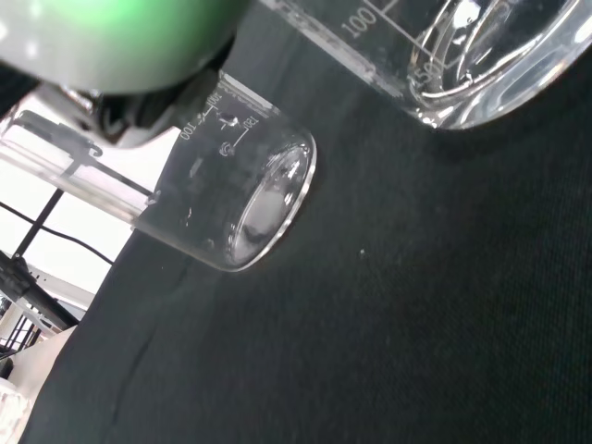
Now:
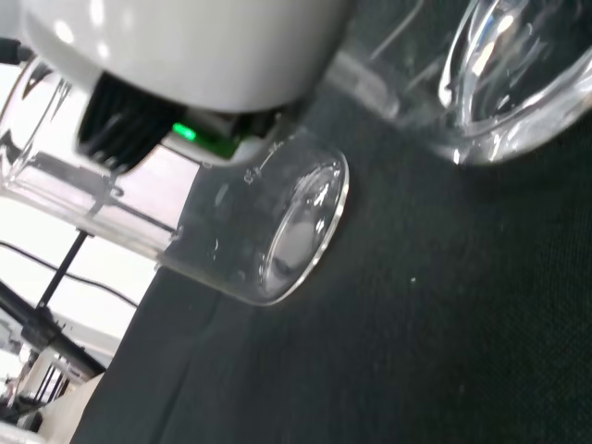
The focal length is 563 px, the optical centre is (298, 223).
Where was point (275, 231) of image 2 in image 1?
[245, 204]
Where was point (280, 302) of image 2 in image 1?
[245, 269]
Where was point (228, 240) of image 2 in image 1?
[200, 208]
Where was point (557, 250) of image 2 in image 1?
[476, 230]
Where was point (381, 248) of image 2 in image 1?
[338, 222]
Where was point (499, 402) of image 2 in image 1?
[417, 353]
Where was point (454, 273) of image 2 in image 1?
[395, 246]
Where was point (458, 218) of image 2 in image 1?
[404, 199]
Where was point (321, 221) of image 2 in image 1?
[289, 196]
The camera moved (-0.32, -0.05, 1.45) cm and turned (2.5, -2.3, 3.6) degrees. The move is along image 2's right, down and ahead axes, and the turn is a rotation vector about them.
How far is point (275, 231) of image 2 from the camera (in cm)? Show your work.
Match in image 1: (245, 204)
Lens distortion: small
With the camera's turn undone = (245, 204) rotated by (-2.5, 2.3, -3.6) degrees = (267, 231)
Parallax in x = 267 - 275 = -8 px, too small to triangulate
Depth by eye ≈ 18.2 cm
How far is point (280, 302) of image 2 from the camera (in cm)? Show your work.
Match in image 1: (245, 269)
Lens distortion: small
With the camera's turn undone = (245, 269) rotated by (-2.5, 2.3, -3.6) degrees = (271, 296)
Parallax in x = 271 - 280 = -9 px, too small to triangulate
Depth by eye ≈ 18.7 cm
